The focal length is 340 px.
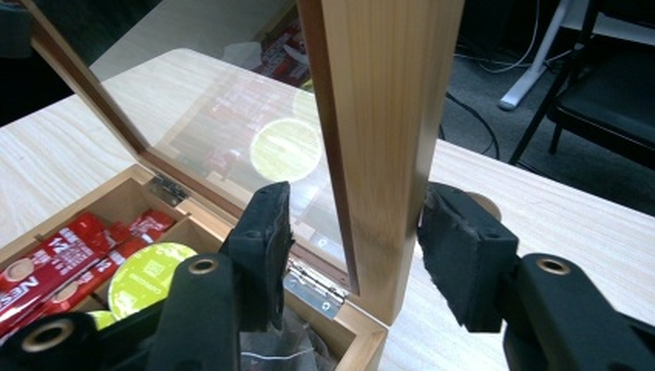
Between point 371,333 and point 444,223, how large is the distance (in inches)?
4.34

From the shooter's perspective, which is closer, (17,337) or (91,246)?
(17,337)

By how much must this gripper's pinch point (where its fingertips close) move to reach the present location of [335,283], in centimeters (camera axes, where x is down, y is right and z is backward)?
(5.0, -0.4, -8.0)

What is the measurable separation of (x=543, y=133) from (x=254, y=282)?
5.379 feet

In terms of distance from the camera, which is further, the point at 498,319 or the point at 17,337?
the point at 498,319

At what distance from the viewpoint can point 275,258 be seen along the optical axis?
3.09 inches

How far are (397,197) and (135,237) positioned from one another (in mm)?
214

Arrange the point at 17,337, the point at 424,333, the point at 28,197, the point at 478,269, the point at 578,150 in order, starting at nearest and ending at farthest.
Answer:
the point at 17,337, the point at 478,269, the point at 424,333, the point at 28,197, the point at 578,150

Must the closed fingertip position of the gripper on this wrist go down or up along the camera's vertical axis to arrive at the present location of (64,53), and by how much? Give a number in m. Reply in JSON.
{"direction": "up", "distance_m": 0.080}

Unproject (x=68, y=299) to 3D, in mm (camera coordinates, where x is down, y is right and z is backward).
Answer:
(65, -147, -190)

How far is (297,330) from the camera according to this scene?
182 mm

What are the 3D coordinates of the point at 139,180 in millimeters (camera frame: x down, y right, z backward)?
(-4, -143, -256)

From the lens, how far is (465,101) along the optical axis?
1.57 meters

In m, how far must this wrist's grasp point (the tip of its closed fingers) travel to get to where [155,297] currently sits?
0.14

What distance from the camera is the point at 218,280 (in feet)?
0.21

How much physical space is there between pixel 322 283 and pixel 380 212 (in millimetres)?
116

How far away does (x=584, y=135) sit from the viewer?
2.685 feet

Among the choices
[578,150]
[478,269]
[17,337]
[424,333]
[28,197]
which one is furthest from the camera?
[578,150]

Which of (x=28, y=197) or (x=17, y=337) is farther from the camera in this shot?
(x=28, y=197)

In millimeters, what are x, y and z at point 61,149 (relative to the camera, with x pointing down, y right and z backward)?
(-43, -321, -402)

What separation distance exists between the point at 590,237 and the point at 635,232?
42 millimetres

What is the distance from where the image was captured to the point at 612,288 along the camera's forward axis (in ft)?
0.86

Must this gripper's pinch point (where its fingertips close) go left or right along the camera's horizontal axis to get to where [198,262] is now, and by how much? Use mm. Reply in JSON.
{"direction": "left", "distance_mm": 35}

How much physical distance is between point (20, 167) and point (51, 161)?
0.102ft

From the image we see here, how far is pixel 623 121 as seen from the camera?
0.76 m

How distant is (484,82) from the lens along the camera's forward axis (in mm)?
1677

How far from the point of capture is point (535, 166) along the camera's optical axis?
1278 mm
